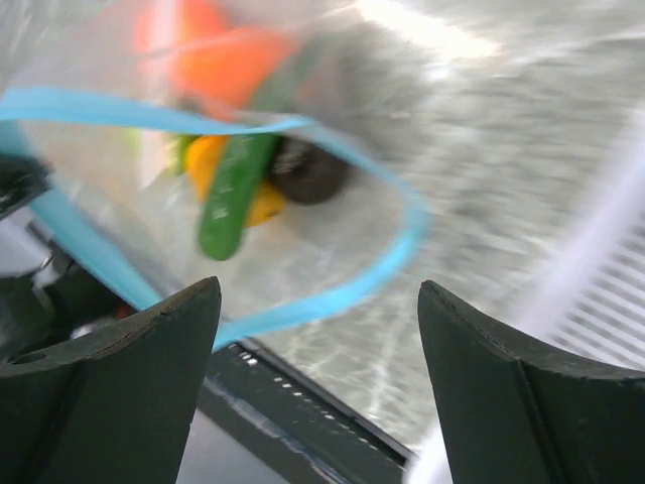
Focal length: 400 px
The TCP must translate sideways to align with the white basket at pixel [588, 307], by 0.172 m right.
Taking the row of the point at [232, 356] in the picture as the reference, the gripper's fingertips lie above it.
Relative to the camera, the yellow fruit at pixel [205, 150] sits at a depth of 0.282 m.
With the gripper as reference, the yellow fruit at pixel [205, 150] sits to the left.
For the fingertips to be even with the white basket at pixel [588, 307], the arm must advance 0.049 m.
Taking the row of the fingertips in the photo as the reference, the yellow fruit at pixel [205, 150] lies above it.
